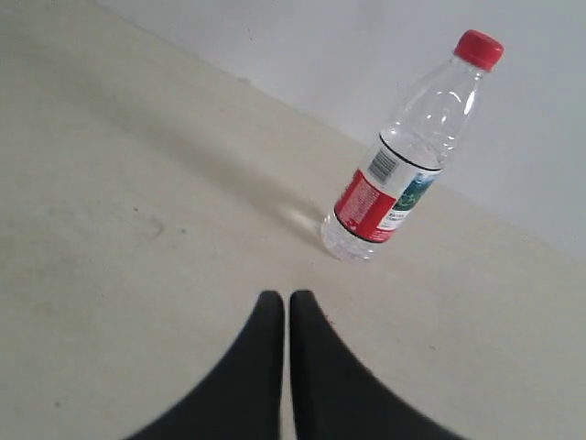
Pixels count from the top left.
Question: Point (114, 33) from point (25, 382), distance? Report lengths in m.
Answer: 0.521 m

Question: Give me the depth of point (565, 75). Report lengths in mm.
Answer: 562 mm

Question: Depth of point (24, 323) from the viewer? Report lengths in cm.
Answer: 26.9 cm

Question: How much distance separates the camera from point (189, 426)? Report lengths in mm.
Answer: 63 mm

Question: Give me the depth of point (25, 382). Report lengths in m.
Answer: 0.244 m

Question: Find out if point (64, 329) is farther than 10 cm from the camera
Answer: yes

